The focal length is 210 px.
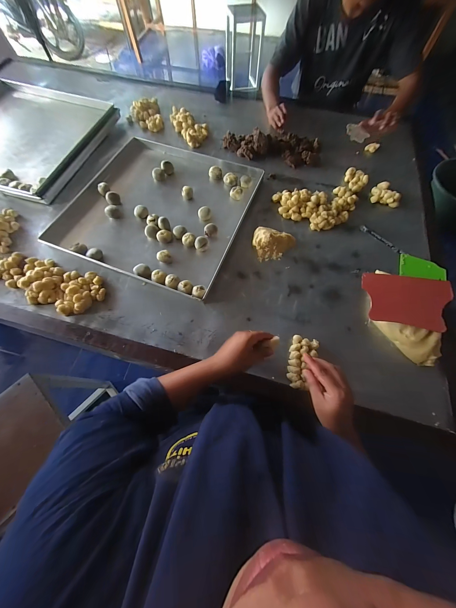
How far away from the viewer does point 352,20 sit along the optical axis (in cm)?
77.1

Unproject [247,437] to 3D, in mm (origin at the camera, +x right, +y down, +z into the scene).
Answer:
(26, 177, 284)

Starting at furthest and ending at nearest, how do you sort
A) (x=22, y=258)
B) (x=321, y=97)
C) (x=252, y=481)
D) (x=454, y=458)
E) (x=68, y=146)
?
1. (x=321, y=97)
2. (x=68, y=146)
3. (x=22, y=258)
4. (x=454, y=458)
5. (x=252, y=481)

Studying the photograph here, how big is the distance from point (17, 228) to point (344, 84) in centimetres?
136.3

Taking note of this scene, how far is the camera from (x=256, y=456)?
0.844 feet

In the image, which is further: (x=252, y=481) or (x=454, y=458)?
(x=454, y=458)

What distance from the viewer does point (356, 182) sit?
0.71m

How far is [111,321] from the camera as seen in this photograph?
0.53 m

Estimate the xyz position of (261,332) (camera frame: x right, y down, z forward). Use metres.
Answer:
(0.068, 0.058, 0.432)

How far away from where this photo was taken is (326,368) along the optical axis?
39.2 centimetres

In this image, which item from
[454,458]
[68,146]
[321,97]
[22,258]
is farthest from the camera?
[321,97]

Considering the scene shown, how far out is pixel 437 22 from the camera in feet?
4.49

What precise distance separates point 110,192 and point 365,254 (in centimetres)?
78.5

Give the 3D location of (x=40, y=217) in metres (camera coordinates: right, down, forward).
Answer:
(-0.571, -0.262, 0.652)

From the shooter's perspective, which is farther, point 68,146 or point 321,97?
point 321,97

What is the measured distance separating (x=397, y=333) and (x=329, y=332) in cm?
13.9

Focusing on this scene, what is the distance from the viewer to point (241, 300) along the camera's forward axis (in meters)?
0.56

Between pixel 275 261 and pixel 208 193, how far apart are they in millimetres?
339

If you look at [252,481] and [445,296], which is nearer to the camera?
[252,481]

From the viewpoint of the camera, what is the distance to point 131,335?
0.52 metres

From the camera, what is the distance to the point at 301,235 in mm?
656

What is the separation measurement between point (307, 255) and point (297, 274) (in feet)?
0.29

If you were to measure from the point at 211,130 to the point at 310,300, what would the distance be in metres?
0.77
